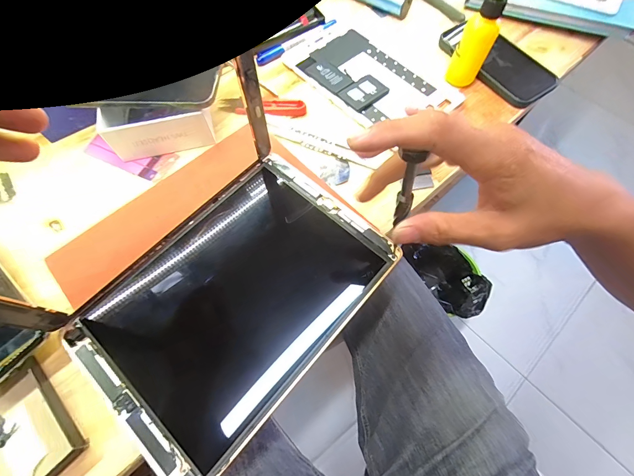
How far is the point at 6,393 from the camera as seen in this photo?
0.239 meters

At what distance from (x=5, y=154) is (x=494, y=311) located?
1.090 meters

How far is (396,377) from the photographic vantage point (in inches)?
16.25

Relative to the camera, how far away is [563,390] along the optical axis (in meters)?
0.859

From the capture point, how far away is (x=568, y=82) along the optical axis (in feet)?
3.890

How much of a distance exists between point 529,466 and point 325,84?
51.1 cm

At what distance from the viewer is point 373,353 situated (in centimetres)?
44.1

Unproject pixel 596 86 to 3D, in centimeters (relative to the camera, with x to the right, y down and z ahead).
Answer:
(103.7, -56.2, 115.1)

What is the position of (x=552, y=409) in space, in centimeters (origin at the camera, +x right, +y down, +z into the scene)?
(64.1, 46.6, 84.3)

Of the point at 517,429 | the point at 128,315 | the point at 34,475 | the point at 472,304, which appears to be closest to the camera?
the point at 34,475

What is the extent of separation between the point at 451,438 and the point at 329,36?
1.711 feet

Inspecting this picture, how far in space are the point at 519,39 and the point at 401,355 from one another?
1.443 ft

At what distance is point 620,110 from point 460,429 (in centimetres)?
140.3

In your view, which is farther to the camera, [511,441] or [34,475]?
[511,441]

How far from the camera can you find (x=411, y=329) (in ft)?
1.390

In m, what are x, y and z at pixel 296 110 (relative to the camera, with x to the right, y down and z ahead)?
(-0.023, -0.145, 0.354)

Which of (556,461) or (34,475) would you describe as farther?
(556,461)

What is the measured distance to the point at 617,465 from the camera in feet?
2.527

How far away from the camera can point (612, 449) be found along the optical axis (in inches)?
31.19

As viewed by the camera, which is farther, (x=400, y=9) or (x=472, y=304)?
(x=472, y=304)

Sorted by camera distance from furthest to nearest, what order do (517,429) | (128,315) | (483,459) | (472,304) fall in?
1. (472,304)
2. (517,429)
3. (483,459)
4. (128,315)

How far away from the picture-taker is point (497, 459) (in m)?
0.349

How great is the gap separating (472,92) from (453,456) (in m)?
0.430
